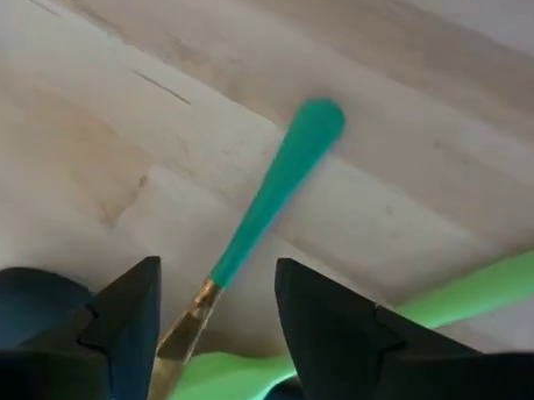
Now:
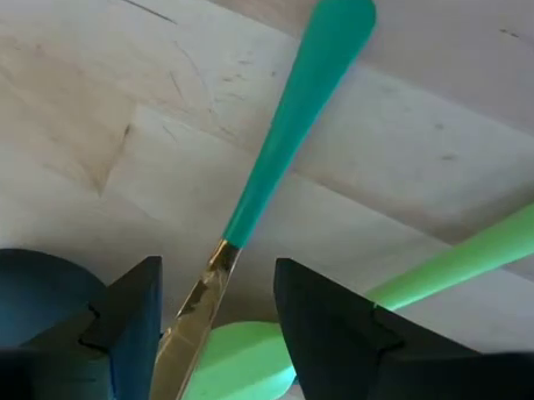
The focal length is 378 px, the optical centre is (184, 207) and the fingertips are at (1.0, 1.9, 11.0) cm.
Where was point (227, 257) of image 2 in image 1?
[212, 294]
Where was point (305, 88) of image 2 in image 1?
[286, 168]
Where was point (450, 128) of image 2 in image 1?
[397, 214]
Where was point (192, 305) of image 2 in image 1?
[179, 332]
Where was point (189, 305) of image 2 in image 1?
[175, 332]
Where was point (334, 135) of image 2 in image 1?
[307, 207]
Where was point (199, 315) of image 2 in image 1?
[185, 340]
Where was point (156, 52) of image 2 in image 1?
[174, 125]
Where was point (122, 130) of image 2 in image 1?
[138, 181]
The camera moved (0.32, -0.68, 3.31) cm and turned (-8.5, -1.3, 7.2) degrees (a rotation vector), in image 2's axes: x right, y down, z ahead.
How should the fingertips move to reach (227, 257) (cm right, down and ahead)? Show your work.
In image 1: (212, 294)
Lens distortion: small
With the camera's turn undone = (212, 294) rotated by (8.5, 1.3, -7.2) degrees = (227, 232)
Disparity in y = 232 − 257 = -25 px
Pixels from centre = 232 − 207 = 25 px
Depth = (focal length × move down − pixels from centre × move ahead) / disparity = (378 × (-0.68) − 25 × 3.31) / (-25) = (-257.04 − 82.75) / (-25) = -339.79 / (-25) = 13.6 cm
Right of the camera = (x − centre x) × depth / focal length = (227 − 184) × 13.6 / 378 = 1.5 cm
Down from the camera = (y − centre y) × depth / focal length = (257 − 207) × 13.6 / 378 = 1.8 cm
From the fingertips = (right, down, depth) − fingertips = (1.5, 1.8, 13.6) − (1.0, 1.9, 11.0) = (0.5, -0.1, 2.6) cm
Between the fingers? no
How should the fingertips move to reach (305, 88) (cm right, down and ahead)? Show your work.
In image 1: (286, 168)
Lens distortion: small
With the camera's turn undone = (286, 168) rotated by (8.5, 1.3, -7.2) degrees = (289, 96)
Disparity in x = 289 − 305 = -16 px
Pixels from centre = 289 − 184 = 105 px
Depth = (focal length × move right − pixels from centre × move ahead) / disparity = (378 × 0.32 − 105 × 3.31) / (-16) = (120.96 − 347.55) / (-16) = -226.59 / (-16) = 14.2 cm
Right of the camera = (x − centre x) × depth / focal length = (305 − 184) × 14.2 / 378 = 4.5 cm
Down from the camera = (y − centre y) × depth / focal length = (88 − 207) × 14.2 / 378 = -4.5 cm
From the fingertips = (right, down, depth) − fingertips = (4.5, -4.5, 14.2) − (1.0, 1.9, 11.0) = (3.5, -6.4, 3.2) cm
Between the fingers? no
